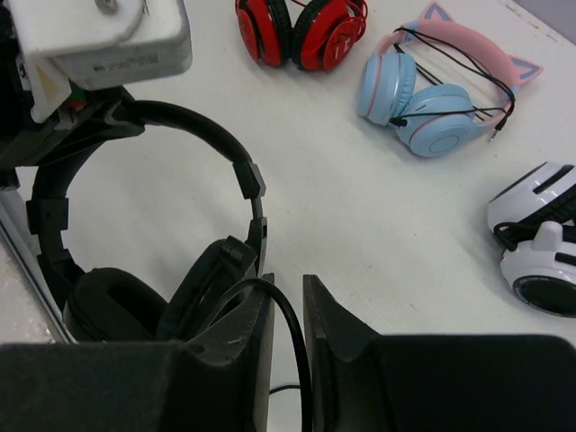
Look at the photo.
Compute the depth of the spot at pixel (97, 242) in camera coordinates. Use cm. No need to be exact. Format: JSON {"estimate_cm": 41}
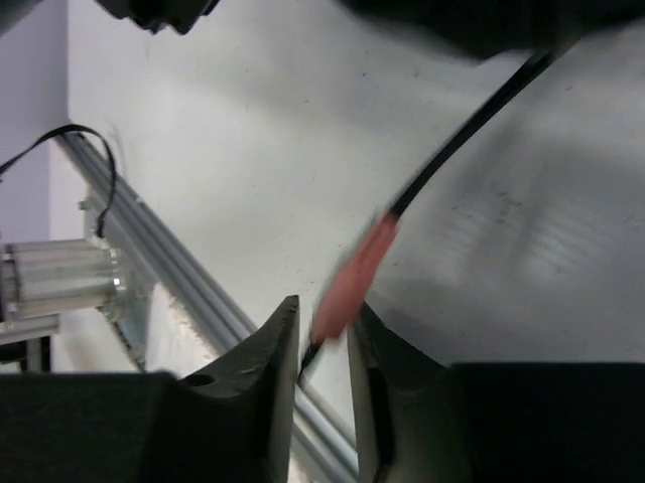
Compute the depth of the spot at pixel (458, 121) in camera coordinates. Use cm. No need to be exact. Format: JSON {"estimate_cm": 13}
